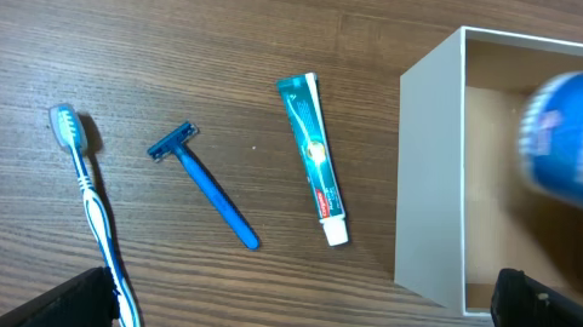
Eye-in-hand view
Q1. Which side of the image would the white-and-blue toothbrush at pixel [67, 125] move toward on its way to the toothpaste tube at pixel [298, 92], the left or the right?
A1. right

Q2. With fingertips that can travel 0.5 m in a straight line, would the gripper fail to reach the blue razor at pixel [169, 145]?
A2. No.

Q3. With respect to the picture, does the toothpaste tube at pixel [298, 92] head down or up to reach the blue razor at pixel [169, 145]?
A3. down

